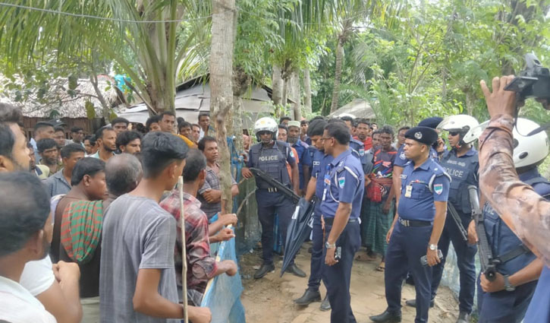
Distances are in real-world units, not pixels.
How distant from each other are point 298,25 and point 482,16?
3.11m

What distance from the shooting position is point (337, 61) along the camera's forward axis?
13.7 m

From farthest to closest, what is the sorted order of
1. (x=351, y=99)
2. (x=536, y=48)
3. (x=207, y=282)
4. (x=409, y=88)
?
(x=351, y=99) → (x=409, y=88) → (x=536, y=48) → (x=207, y=282)

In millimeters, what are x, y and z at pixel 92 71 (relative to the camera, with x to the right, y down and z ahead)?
(-3216, -1595, 6887)

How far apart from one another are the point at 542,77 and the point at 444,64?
6.06 metres

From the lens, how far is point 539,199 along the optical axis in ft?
4.10

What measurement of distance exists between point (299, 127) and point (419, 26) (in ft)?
9.71

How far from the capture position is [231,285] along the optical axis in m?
3.43

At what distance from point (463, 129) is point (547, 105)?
11.4ft

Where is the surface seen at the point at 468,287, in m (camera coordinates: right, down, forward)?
(2.16, 1.41, 4.36)

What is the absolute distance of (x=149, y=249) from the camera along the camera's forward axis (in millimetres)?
1755

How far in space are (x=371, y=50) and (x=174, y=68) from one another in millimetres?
10348

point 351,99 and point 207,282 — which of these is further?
point 351,99

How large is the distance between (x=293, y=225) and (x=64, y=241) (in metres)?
3.05

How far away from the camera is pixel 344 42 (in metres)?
13.6

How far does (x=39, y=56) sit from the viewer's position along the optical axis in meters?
6.79

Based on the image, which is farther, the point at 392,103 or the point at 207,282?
the point at 392,103

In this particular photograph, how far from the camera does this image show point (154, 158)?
1.97m

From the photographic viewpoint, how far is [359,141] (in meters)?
6.29

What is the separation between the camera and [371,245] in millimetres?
6270

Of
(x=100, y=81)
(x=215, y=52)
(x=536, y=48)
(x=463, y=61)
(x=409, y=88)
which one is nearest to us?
(x=215, y=52)

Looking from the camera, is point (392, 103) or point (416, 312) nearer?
point (416, 312)

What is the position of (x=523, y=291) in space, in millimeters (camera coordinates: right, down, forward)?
(1674, 875, 2631)
